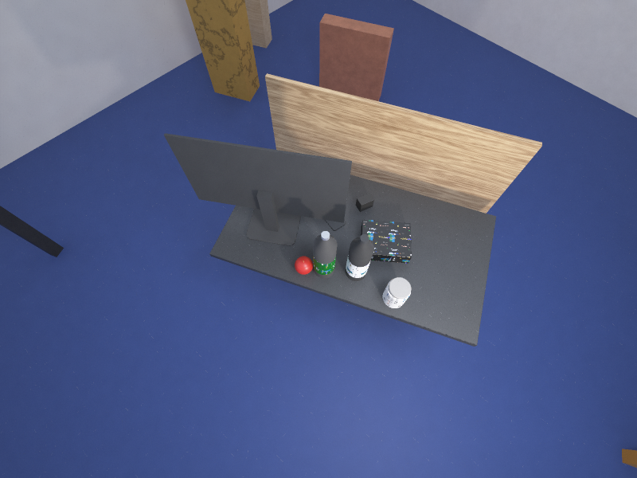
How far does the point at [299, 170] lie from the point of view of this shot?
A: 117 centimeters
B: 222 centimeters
A

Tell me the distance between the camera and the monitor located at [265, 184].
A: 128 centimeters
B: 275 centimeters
A

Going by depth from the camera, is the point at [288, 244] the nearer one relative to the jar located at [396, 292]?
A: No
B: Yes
A

